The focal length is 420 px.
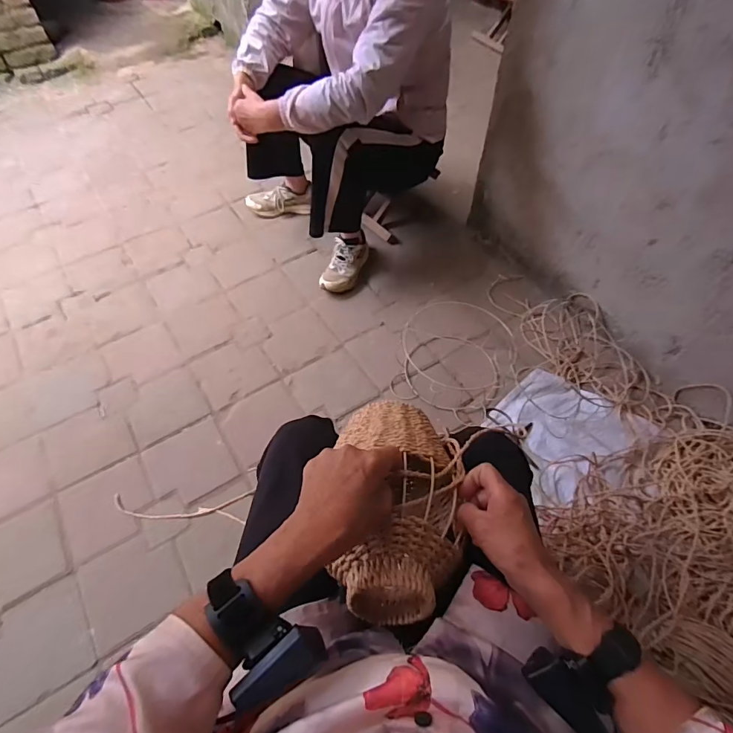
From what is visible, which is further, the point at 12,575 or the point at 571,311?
the point at 571,311

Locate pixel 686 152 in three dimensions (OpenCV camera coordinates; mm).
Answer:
(654, -431, 912)

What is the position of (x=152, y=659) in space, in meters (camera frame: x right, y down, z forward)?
(-0.148, 0.203, 0.274)

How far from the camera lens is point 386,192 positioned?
137.2 centimetres

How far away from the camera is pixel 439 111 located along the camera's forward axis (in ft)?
4.255

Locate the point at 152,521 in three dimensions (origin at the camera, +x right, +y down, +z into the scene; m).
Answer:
(-0.501, 0.366, 0.953)

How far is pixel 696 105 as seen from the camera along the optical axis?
857 millimetres

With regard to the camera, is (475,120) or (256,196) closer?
(256,196)

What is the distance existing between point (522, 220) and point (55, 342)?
148.4 centimetres

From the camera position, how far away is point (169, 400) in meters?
1.164

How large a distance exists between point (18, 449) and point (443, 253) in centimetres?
140.2

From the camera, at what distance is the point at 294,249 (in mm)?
1534

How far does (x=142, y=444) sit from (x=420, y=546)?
0.937m

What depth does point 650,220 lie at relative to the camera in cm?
104.2

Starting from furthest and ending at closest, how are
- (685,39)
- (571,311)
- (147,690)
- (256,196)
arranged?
(256,196), (571,311), (685,39), (147,690)

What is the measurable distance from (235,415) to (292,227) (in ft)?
2.656

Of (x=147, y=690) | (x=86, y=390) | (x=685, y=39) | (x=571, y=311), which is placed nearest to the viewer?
(x=147, y=690)

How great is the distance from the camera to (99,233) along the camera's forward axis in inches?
62.29

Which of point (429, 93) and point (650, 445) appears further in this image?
point (429, 93)

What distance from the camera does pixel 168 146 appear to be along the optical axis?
194.4cm

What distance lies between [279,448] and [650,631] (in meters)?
0.786

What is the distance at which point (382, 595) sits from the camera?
0.434 metres

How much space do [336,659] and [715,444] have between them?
1.133 m
